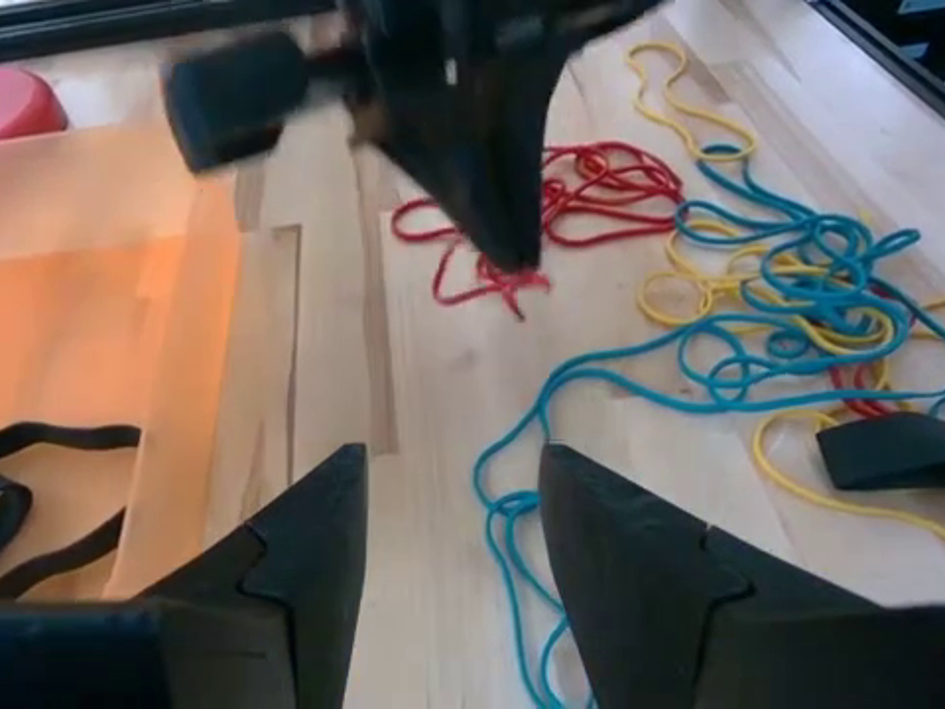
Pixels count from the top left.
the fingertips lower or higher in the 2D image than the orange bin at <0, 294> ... lower
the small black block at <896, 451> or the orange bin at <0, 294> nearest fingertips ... the small black block
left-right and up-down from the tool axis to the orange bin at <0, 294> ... left 226 mm; down 28 mm
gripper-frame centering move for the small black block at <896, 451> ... right 155 mm; down 45 mm
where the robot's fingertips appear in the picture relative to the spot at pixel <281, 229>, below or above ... below
